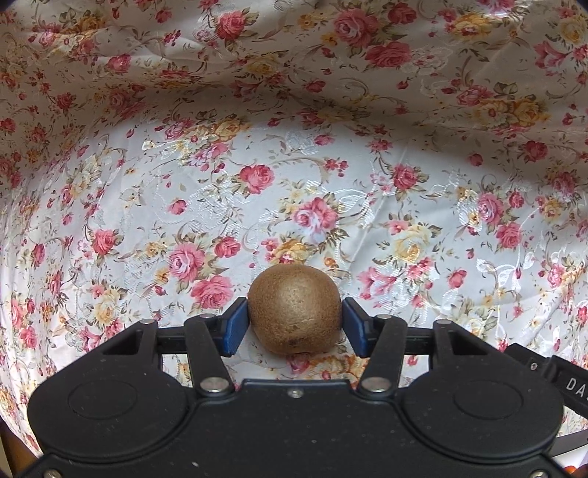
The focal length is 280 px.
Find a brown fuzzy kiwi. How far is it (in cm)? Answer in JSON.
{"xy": [295, 309], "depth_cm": 12.3}
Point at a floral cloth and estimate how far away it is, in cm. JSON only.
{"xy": [257, 177], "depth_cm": 19.6}
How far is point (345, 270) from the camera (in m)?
0.18
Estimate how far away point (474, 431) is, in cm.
3.8
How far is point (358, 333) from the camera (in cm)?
10.6
